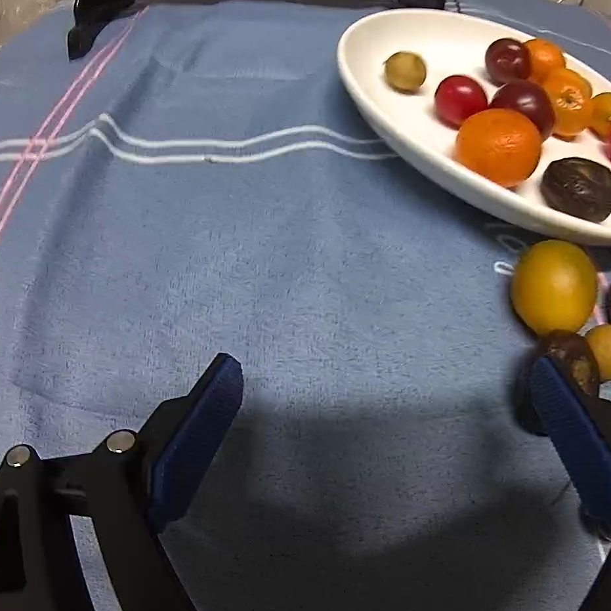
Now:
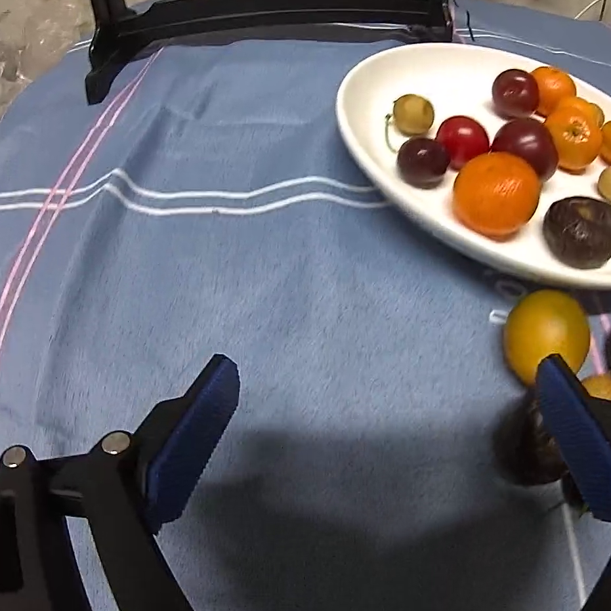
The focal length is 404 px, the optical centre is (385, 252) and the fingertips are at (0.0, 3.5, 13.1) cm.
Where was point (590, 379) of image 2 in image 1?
[596, 330]
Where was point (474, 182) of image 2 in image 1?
[480, 133]
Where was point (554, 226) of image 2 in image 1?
[553, 182]
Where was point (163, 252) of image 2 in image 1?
[153, 199]
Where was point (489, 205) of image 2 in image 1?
[495, 156]
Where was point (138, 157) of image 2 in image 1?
[125, 106]
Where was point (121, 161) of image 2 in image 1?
[108, 109]
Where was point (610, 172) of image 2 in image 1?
[602, 141]
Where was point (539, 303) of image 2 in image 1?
[546, 253]
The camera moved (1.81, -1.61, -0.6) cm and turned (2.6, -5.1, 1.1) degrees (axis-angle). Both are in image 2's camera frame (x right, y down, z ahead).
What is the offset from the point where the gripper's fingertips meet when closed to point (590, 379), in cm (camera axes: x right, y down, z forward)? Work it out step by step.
Match in image 1: (596, 330)
Lens distortion: large, but it has little effect on this depth
Corrected for the turn = (596, 330) rotated by (-2.6, 5.1, -1.1) degrees = (648, 349)
Shift in x = 648 − 590 = 58 px
Pixels from centre = 648 − 385 = 263 px
Depth = (focal length × move right − pixels from centre × move ahead) ÷ shift = (404 × 1.81 − 263 × (-0.6)) ÷ 58 = (731.24 − (-157.8)) ÷ 58 = 889.04 ÷ 58 = 15.3 cm
Right of the camera ≈ 8.9 cm
Down from the camera ≈ 5.5 cm
Offset = (right, down, depth) − fingertips = (8.9, 5.5, 15.3) − (0.0, 3.5, 13.1) = (8.9, 2.0, 2.2) cm
Between the fingers? no
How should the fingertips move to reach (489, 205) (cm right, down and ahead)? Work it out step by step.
Match in image 1: (495, 156)
Lens distortion: small
Corrected for the turn = (495, 156) rotated by (-2.6, 5.1, -1.1) degrees = (532, 170)
Shift in x = 532 − 489 = 43 px
Pixels from centre = 532 − 385 = 147 px
Depth = (focal length × move right − pixels from centre × move ahead) ÷ shift = (404 × 1.81 − 147 × (-0.6)) ÷ 43 = (731.24 − (-88.2)) ÷ 43 = 819.44 ÷ 43 = 19.1 cm
Right of the camera = (x − centre x) × depth ÷ focal length = (489 − 385) × 19.1 ÷ 404 = 4.9 cm
Down from the camera = (y − centre y) × depth ÷ focal length = (205 − 252) × 19.1 ÷ 404 = -2.2 cm
Offset = (right, down, depth) − fingertips = (4.9, -2.2, 19.1) − (0.0, 3.5, 13.1) = (4.9, -5.7, 6.0) cm
Between the fingers? no
